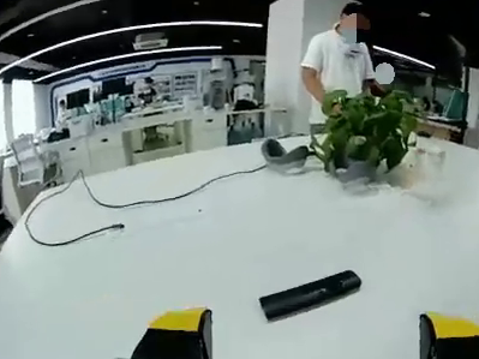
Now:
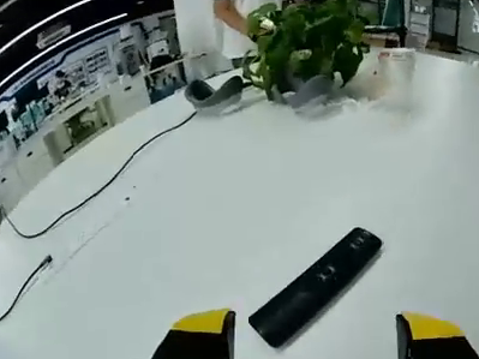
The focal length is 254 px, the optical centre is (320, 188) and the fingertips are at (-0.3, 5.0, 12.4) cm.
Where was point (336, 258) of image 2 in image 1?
[327, 284]
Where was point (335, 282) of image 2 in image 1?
[321, 296]
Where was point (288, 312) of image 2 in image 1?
[285, 303]
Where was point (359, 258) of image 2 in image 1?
[342, 288]
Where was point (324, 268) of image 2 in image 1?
[317, 287]
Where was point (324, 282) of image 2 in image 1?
[315, 294]
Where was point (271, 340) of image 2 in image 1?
[268, 314]
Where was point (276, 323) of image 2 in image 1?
[277, 307]
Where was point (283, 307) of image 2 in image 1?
[284, 299]
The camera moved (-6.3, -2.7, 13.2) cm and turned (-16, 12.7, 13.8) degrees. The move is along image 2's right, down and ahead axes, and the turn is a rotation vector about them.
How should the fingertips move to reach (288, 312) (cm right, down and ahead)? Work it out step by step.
Match in image 1: (285, 303)
Lens distortion: large, but it mostly cancels out here
With the camera's turn undone = (285, 303) rotated by (16, -12.7, -13.8) degrees = (250, 240)
Disparity in y = 240 - 312 = -72 px
Pixels from centre = 240 - 188 = 52 px
Depth = (focal length * move down - pixels from centre * move ahead) / disparity = (254 * (-2.7) - 52 * 13.2) / (-72) = (-685.8 - 686.4) / (-72) = -1372.2 / (-72) = 19.1 cm
Right of the camera ≈ -2.6 cm
Down from the camera ≈ 10.3 cm
Offset = (right, down, depth) - fingertips = (-2.6, 10.3, 19.1) - (-0.3, 5.0, 12.4) = (-2.3, 5.3, 6.7) cm
Between the fingers? no
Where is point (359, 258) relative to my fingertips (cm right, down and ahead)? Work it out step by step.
Match in image 1: (342, 288)
Lens distortion: small
With the camera's turn undone = (342, 288) rotated by (16, -12.7, -13.8) degrees = (300, 212)
Disparity in x = 300 - 359 = -59 px
Pixels from centre = 300 - 320 = -20 px
Depth = (focal length * move right - pixels from centre * move ahead) / disparity = (254 * (-6.3) - (-20) * 13.2) / (-59) = (-1600.2 - (-264)) / (-59) = -1336.2 / (-59) = 22.6 cm
Right of the camera ≈ 3.6 cm
Down from the camera ≈ 6.5 cm
Offset = (right, down, depth) - fingertips = (3.6, 6.5, 22.6) - (-0.3, 5.0, 12.4) = (3.9, 1.5, 10.2) cm
Between the fingers? no
